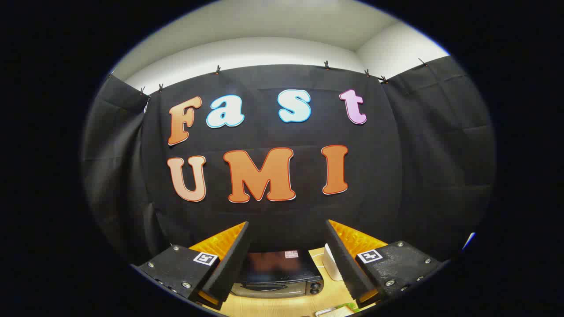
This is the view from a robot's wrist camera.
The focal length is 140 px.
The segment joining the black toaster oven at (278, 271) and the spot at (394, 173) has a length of 36.2 in.
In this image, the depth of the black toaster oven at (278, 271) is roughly 12.7 in.
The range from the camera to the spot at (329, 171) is 28.3 in.
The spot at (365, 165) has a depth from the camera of 29.5 in.
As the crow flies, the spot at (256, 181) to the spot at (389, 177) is 32.3 in.
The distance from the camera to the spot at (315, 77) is 29.6 in.
